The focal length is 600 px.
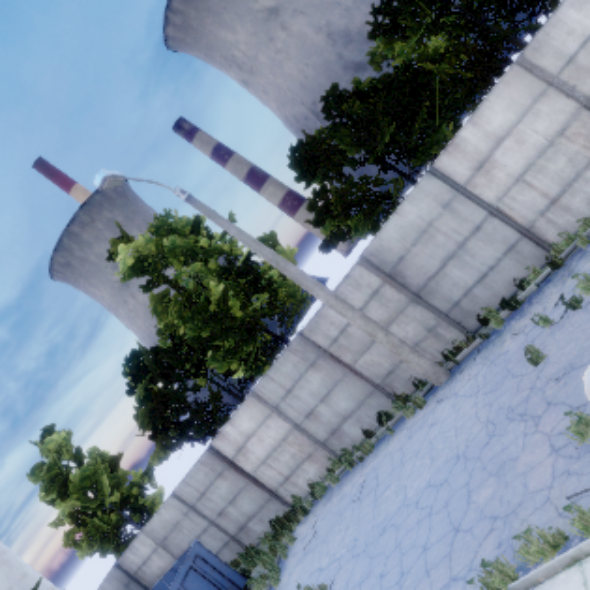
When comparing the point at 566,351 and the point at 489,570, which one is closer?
the point at 489,570

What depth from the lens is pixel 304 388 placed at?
19.3m

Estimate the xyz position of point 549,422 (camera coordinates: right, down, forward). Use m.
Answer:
(4.08, 2.17, 10.90)

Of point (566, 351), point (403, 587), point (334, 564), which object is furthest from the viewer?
point (334, 564)

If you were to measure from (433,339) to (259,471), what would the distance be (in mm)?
7644

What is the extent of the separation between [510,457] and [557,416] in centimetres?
104

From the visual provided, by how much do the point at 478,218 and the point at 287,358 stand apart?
6.69m

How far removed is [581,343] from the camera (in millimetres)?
11920

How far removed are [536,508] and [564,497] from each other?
27.3 inches

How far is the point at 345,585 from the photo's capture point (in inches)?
514

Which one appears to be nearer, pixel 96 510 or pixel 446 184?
pixel 446 184

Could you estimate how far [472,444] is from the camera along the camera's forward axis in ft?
41.8

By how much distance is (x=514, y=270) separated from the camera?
55.2 ft

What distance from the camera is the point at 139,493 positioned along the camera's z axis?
2708cm

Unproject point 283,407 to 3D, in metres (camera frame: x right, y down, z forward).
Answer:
(-0.50, 3.74, 19.75)

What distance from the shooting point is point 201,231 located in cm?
2221

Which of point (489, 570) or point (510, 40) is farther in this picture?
point (510, 40)

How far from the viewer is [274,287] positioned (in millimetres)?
21914

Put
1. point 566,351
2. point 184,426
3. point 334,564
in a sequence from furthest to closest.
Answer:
point 184,426 > point 334,564 > point 566,351

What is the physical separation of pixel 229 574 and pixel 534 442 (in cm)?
1202

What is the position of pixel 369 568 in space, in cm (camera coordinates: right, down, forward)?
(146, 571, 1264)

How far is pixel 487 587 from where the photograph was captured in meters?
8.56

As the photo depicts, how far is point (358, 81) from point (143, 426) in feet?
48.6
